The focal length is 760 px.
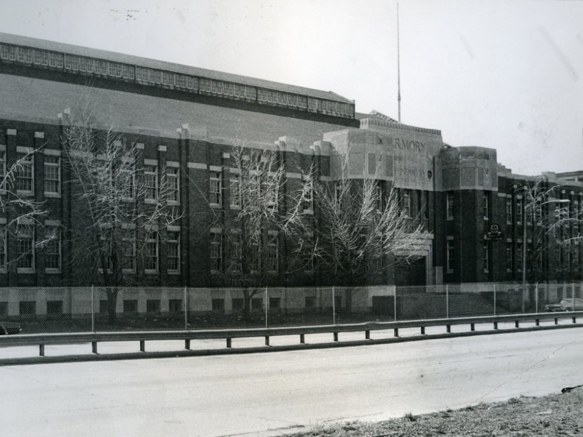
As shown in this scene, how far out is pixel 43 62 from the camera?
157 ft

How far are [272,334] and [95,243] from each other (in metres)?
15.4

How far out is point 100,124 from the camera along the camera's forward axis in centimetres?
4166

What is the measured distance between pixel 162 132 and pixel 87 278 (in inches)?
386

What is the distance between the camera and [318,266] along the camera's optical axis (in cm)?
5007

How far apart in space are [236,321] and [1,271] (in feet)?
40.2

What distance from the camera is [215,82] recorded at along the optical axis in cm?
5662

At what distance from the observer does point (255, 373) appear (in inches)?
750

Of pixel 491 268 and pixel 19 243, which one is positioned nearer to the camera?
pixel 19 243

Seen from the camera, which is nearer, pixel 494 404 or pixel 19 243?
pixel 494 404

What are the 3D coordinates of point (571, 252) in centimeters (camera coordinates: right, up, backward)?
(2548, -314, -7055)

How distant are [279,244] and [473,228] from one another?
19.0 meters

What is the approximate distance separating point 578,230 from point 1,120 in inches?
2114

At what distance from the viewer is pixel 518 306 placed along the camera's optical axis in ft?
185

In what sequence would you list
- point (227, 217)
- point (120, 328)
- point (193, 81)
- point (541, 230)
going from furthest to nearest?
point (541, 230) → point (193, 81) → point (227, 217) → point (120, 328)

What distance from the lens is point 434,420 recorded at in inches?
458

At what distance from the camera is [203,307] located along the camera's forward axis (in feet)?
139

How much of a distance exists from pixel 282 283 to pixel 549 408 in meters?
36.2

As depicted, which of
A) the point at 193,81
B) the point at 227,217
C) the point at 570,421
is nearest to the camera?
the point at 570,421

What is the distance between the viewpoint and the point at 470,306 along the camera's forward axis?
52.4m

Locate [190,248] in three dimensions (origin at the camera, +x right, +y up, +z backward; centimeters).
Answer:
(-603, -182, -4503)

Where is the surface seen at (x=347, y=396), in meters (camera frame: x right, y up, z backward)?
(1.11, -3.51, -14.98)

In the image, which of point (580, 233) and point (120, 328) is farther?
point (580, 233)
